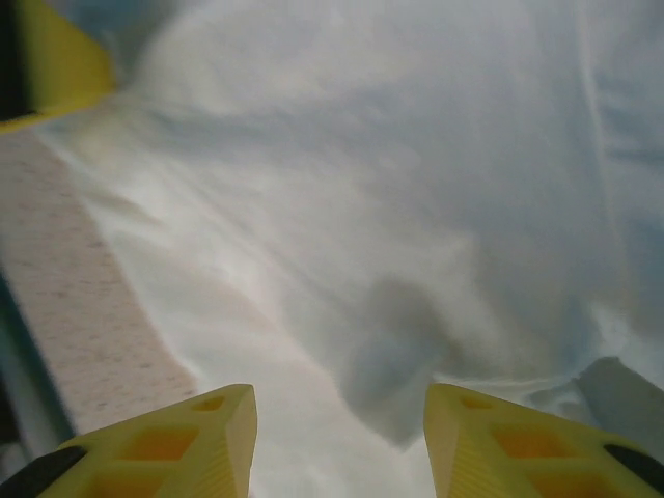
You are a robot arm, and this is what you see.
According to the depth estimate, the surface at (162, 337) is 7 inches from the camera.
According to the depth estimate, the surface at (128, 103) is 8 inches from the camera.
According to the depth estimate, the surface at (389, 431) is 5 inches from the camera.
